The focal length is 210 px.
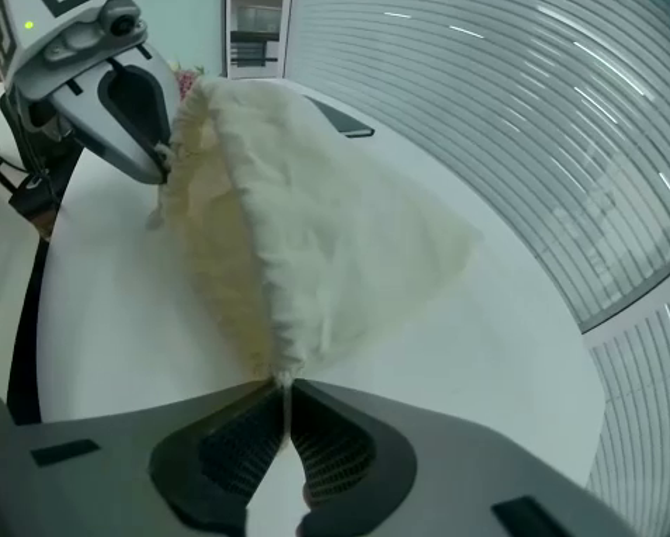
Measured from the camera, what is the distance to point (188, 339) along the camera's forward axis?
0.108 m

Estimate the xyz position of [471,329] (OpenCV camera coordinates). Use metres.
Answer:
(0.123, 0.052, 0.176)

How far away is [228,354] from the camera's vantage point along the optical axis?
0.120 meters

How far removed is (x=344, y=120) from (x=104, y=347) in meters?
0.460

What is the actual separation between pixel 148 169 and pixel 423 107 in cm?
48.4

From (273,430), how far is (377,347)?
3.41 inches

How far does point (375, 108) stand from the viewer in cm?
44.9

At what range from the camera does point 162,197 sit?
4.98 inches

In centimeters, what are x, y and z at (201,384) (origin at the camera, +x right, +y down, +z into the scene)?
(-7.5, 6.9, 9.7)

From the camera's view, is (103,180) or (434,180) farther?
(434,180)

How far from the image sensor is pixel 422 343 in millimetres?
155

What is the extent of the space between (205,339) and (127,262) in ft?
0.321

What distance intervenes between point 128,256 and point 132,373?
0.317 ft

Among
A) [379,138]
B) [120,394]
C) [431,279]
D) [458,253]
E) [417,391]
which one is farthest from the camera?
[379,138]

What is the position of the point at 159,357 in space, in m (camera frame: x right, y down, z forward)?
(-0.105, 0.056, 0.095)

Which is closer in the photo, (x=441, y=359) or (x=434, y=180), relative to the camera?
(x=441, y=359)

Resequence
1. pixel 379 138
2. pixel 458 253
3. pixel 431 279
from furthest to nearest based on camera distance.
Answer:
pixel 379 138
pixel 458 253
pixel 431 279

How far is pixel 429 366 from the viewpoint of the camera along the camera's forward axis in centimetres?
14.6

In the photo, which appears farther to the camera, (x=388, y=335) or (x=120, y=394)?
(x=388, y=335)

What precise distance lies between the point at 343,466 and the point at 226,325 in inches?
4.19

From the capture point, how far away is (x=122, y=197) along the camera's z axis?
0.149 meters

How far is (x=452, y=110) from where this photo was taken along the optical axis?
13.09 inches

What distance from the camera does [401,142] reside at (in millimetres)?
390
